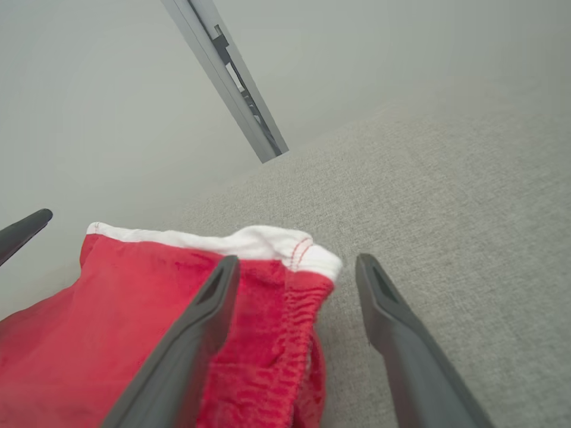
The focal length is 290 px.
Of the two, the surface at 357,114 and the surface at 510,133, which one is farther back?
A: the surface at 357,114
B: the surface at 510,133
A
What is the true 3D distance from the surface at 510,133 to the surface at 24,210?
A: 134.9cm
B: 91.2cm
B
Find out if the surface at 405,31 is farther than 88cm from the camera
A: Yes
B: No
B
